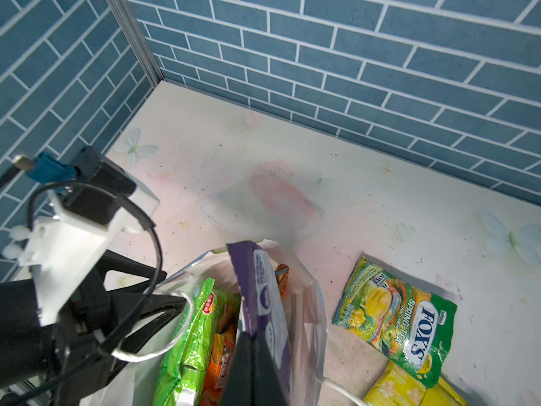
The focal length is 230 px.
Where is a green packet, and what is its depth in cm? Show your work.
Position in the image: (397, 316)
Opposite edges: (381, 352), (415, 287)
Size in the image = √((415 - 381)² + (352 - 287)²) = 73 px
Physical size ≈ 11.7 cm
Depth = focal length × physical size / size in the image = 230 × 11.7 / 73 = 36.9 cm
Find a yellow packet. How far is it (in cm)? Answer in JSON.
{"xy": [397, 389], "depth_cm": 35.1}
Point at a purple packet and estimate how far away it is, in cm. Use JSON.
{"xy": [262, 309], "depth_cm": 9.5}
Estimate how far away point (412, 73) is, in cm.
38.5
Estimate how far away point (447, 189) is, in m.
0.487
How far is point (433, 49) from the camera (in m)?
0.345
